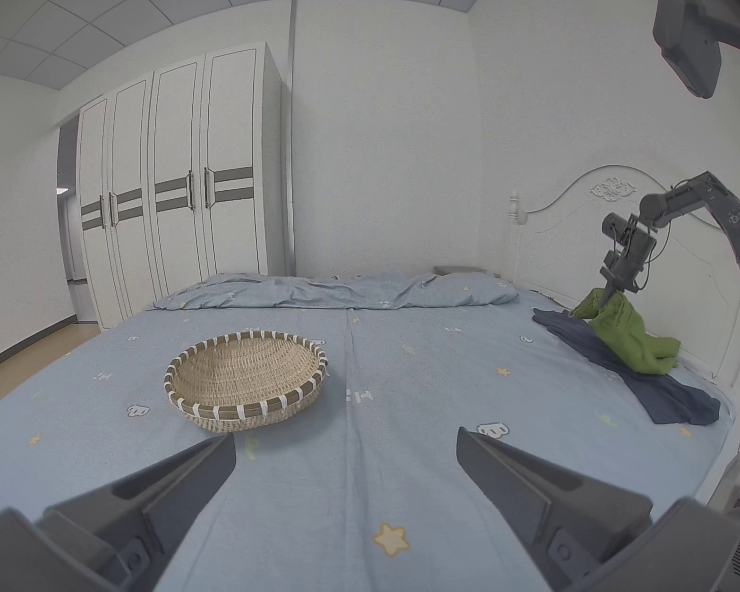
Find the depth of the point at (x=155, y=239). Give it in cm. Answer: Approx. 120.3 centimeters
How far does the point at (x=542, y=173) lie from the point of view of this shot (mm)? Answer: Approx. 1155 millimeters
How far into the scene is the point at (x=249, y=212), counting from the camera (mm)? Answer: Approx. 1272 millimeters
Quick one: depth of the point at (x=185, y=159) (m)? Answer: Approx. 1.121 meters
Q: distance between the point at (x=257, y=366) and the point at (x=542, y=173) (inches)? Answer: Approx. 64.0 inches
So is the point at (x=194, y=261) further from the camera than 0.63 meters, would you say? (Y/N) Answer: Y
